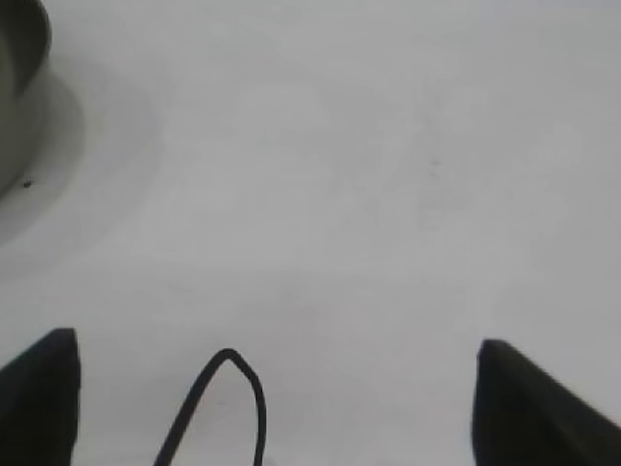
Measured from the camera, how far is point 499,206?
42.6 cm

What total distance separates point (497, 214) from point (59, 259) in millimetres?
263

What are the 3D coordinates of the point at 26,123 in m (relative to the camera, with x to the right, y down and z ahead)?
(-0.167, -0.064, 0.397)

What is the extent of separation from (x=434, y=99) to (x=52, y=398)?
16.78 inches

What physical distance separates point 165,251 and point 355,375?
135mm

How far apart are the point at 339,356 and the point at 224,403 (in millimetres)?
63

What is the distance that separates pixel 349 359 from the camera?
357 mm

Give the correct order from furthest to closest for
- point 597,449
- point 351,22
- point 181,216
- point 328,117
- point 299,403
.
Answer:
point 351,22, point 328,117, point 181,216, point 299,403, point 597,449

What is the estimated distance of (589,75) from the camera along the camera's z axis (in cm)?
50.9

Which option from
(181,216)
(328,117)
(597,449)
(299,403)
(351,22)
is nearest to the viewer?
(597,449)

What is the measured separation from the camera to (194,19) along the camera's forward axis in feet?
1.824

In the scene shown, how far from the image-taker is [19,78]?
0.452 m

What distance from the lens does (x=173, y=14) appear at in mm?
561

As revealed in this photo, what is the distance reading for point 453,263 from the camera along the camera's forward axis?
1.307 feet

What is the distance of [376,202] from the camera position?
428mm

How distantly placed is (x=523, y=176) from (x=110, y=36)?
335 mm

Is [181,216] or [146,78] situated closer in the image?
[181,216]

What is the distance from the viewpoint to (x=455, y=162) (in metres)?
0.451

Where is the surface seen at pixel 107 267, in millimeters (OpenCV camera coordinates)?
(-118, 20, 395)

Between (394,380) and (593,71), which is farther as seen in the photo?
(593,71)

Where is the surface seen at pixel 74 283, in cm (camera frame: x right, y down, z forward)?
(-13.4, 2.9, 38.8)

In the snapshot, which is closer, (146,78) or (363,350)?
(363,350)

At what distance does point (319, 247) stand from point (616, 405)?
0.172 metres
